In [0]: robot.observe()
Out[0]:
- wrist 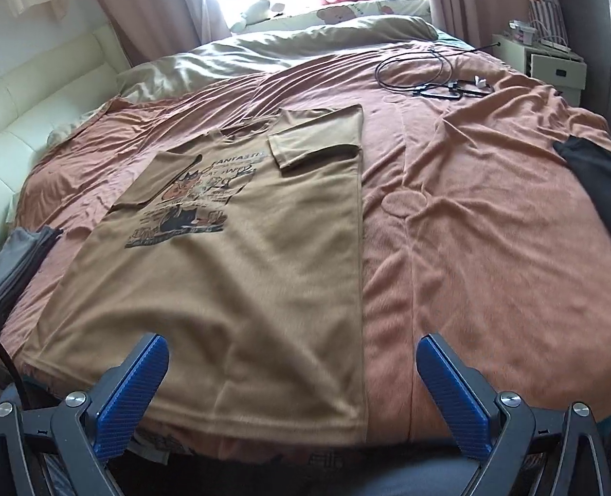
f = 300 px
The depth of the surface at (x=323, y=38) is 110cm.
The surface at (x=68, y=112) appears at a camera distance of 110cm.
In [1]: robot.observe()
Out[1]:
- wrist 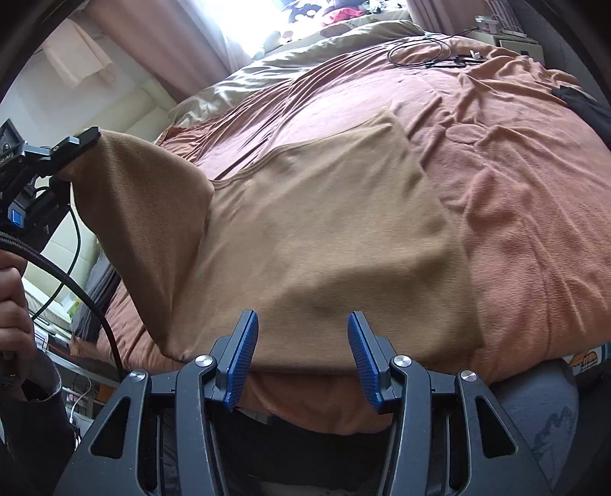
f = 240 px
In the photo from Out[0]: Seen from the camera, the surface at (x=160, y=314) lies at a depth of 30cm.
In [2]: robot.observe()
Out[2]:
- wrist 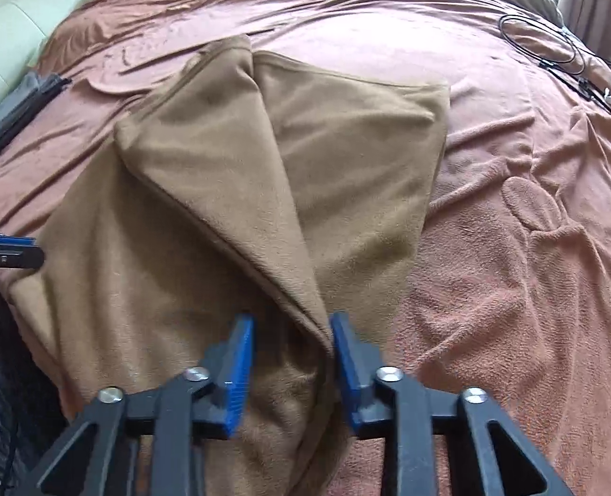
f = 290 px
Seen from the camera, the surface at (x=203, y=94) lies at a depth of 18cm.
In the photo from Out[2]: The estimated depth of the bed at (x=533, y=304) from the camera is 16cm.
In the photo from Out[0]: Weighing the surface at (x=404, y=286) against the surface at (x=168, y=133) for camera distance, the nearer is the surface at (x=404, y=286).
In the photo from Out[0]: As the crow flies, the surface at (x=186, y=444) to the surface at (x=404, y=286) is 25cm.
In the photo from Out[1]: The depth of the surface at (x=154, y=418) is 6cm.
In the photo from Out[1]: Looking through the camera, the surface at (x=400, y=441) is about 5cm away.
